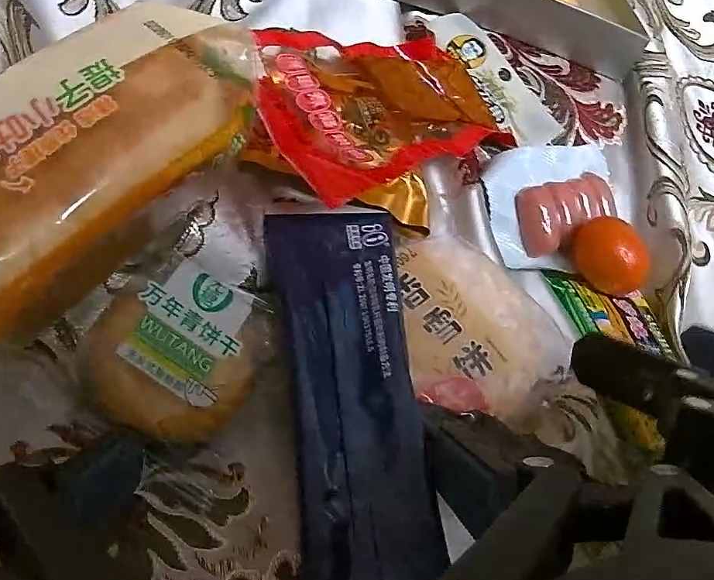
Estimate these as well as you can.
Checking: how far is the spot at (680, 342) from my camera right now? 232 mm
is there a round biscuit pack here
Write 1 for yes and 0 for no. 1
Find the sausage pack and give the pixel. (559, 210)
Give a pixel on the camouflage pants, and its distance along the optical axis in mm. not in view
